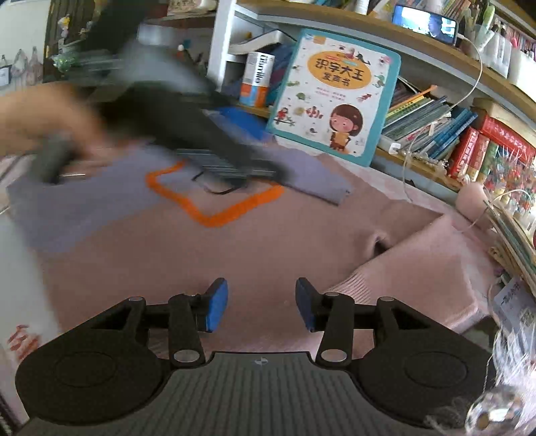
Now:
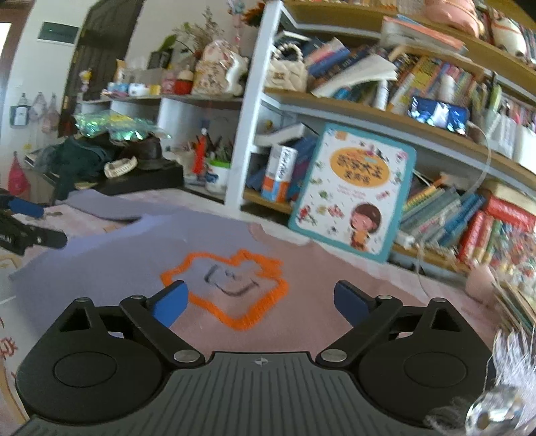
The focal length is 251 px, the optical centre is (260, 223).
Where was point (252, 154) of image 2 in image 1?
[228, 63]
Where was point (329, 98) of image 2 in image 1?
[307, 4]
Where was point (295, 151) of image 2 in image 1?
[271, 56]
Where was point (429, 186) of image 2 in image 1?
[416, 94]
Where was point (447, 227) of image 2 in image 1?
[437, 139]
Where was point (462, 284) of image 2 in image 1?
[452, 199]
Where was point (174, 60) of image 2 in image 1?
out of view
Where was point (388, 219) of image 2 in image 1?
[370, 121]
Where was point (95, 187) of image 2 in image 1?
hidden
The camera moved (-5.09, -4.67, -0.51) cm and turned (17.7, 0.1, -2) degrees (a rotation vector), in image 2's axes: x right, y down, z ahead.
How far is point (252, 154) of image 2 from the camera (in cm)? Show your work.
Match in image 1: (228, 63)
Lens distortion: too large to triangulate
Estimated depth ≈ 67.0 cm
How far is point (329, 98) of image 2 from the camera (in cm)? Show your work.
Match in image 1: (307, 4)
Lens distortion: too large to triangulate
Estimated depth ≈ 52.6 cm
